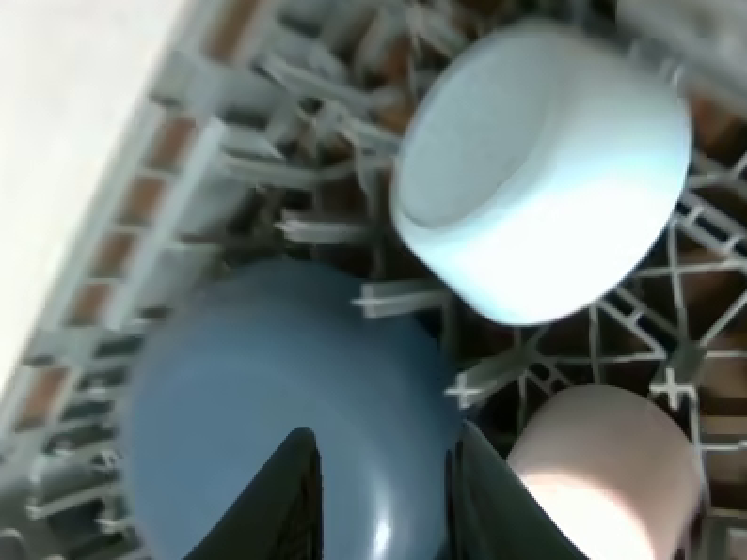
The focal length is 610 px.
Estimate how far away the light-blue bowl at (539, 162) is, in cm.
21.6
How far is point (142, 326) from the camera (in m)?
0.422
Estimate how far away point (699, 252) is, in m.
0.263
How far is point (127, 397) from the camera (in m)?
0.307
